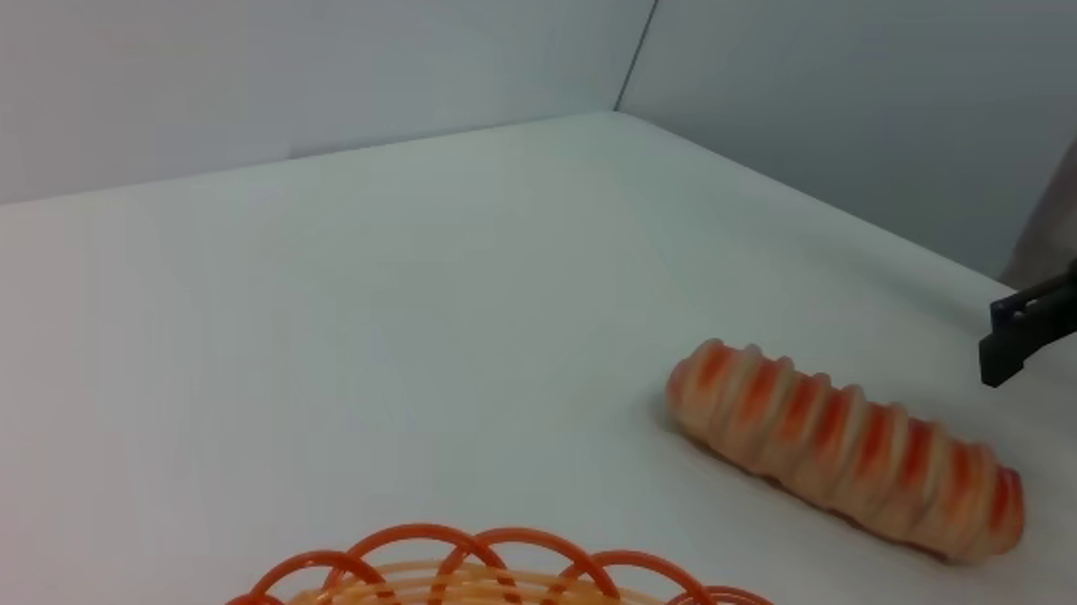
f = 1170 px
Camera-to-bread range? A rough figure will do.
17 in
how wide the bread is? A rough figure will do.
2 in
